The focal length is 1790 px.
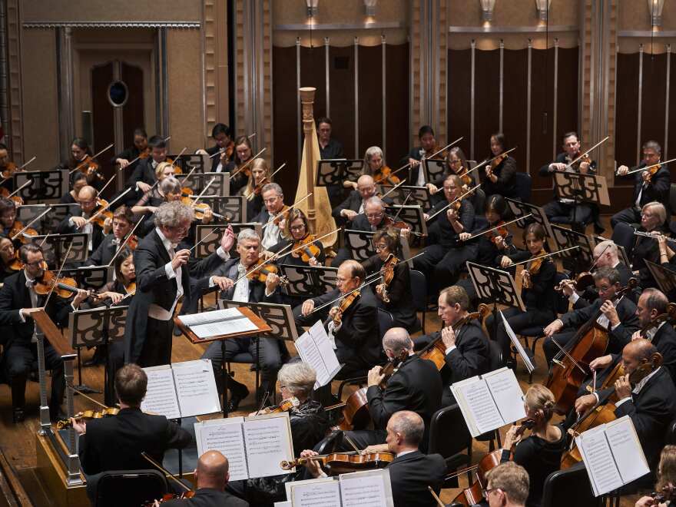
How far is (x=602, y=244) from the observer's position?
12835 mm

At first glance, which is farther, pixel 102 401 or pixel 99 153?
pixel 99 153

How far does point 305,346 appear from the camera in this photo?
1018 centimetres

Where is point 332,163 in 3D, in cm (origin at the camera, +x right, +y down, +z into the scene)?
(-6, -88, 1742)

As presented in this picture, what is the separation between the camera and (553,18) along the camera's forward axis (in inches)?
938

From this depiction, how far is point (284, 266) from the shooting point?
12459 millimetres

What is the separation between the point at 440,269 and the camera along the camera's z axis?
1539cm

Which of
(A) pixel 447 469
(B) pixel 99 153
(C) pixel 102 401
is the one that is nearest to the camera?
(A) pixel 447 469

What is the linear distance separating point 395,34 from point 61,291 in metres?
11.8

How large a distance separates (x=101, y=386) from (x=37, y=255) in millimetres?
1334

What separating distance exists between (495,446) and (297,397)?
2713 millimetres

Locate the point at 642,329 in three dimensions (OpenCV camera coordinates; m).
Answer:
(1.79, 0.45, 10.52)

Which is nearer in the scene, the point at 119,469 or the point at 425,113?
the point at 119,469

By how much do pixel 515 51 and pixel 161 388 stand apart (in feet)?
50.8

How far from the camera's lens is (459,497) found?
851 cm

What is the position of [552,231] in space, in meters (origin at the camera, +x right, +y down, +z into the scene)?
(1.72, -0.18, 14.34)

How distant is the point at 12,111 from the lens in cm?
2189

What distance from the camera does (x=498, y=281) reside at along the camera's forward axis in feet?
39.5

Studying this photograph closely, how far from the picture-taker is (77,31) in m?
22.5

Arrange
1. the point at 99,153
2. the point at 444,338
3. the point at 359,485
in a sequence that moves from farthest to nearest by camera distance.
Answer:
the point at 99,153, the point at 444,338, the point at 359,485

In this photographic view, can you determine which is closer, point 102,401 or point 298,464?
point 298,464

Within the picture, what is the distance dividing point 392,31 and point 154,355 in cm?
1323

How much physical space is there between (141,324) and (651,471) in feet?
10.5
